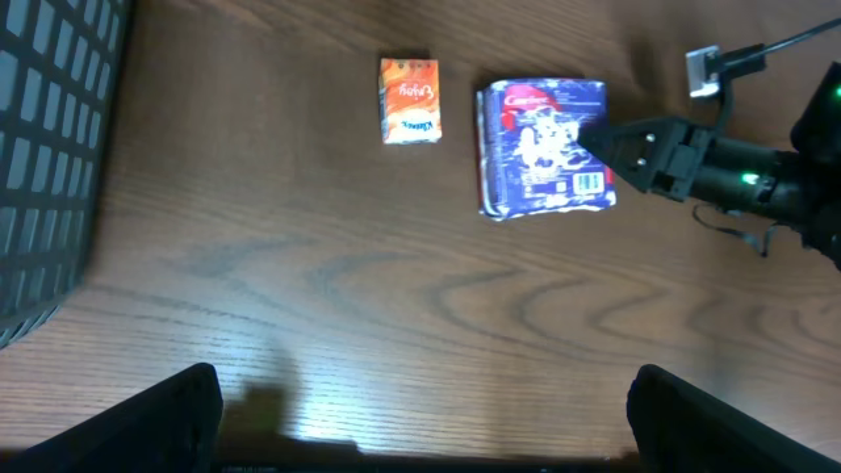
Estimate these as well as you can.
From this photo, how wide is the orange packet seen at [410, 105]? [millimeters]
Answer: 53
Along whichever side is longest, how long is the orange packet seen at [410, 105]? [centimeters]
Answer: 7.6
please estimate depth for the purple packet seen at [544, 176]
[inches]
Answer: 15.9
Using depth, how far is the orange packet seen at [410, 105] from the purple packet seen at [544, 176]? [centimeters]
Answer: 14.2
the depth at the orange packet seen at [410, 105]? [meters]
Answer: 0.389
